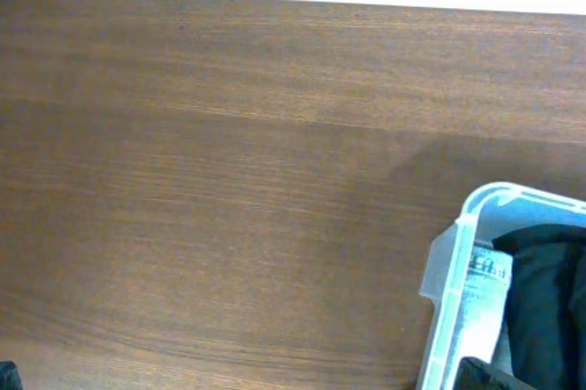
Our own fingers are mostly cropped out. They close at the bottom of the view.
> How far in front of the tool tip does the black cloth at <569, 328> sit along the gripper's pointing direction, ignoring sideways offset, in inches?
7.3in.
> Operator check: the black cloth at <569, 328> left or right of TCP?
Right.
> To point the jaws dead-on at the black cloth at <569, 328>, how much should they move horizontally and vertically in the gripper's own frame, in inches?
Right: 9.4in, down: 5.3in.
